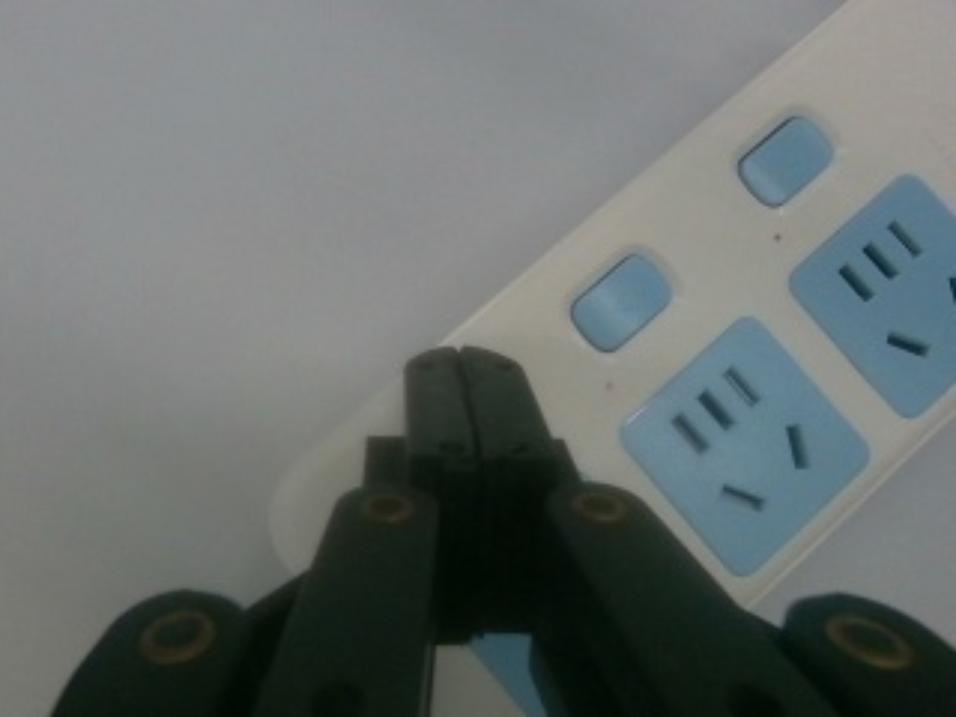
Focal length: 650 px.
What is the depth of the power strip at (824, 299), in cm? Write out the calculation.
Real span ≈ 6.8 cm
Endpoints: (681, 145), (939, 423)
Span in pixels = √((939 - 681)² + (423 - 145)²) = 379 px
Distance = focal length · real span / span in pixels = 650 · 6.8 / 379 = 11.7 cm
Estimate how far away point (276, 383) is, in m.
0.141
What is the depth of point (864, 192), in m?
0.120
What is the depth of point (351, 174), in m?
0.146
